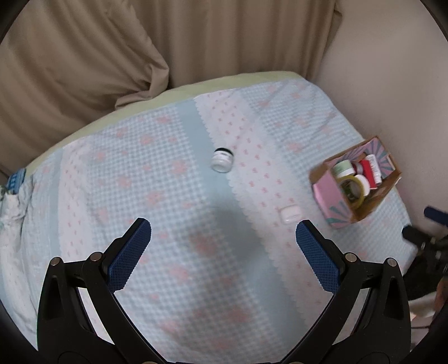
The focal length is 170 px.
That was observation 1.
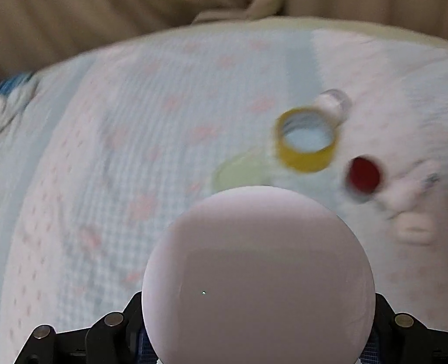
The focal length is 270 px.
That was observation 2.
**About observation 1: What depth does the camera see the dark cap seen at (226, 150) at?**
467 millimeters

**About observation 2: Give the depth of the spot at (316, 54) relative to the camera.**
519 millimeters

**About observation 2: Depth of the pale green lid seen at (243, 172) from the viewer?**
389 millimeters

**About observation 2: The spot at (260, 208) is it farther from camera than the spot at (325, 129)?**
no

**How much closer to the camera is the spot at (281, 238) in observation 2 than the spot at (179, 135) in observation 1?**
436 millimeters

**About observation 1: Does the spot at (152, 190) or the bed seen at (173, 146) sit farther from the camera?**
the bed seen at (173, 146)

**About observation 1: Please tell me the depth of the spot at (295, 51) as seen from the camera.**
677 millimeters

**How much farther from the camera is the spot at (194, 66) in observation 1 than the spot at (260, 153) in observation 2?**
173 millimeters

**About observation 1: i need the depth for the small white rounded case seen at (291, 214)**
387 millimeters

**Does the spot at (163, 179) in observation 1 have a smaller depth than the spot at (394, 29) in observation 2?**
yes

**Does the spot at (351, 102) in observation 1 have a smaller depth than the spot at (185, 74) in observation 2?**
no

